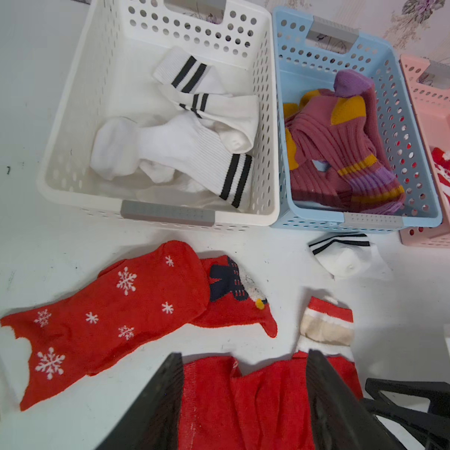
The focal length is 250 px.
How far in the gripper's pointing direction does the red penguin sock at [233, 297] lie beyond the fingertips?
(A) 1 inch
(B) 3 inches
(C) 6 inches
(C)
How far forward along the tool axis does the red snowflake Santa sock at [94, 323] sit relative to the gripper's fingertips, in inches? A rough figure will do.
4 inches
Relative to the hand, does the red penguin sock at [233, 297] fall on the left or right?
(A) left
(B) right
(A)
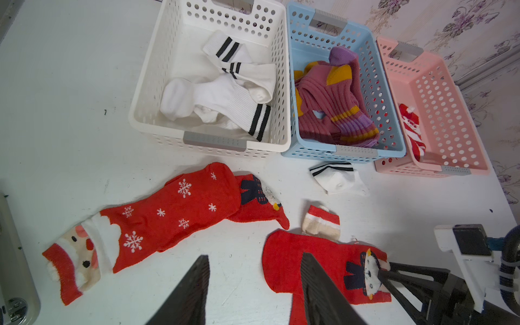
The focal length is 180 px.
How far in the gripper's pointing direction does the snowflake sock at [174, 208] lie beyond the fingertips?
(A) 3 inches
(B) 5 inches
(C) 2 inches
(B)
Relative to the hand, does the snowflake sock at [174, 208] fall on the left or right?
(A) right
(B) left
(B)
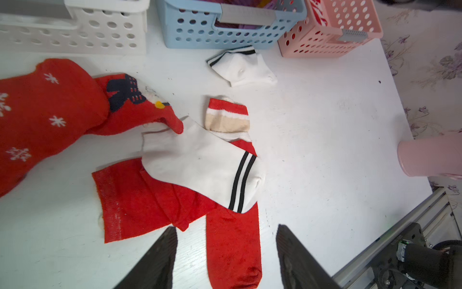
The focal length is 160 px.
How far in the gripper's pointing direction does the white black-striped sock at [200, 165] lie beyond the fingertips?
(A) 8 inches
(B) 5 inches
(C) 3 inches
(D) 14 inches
(B)
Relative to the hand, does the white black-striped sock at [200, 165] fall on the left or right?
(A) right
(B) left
(B)
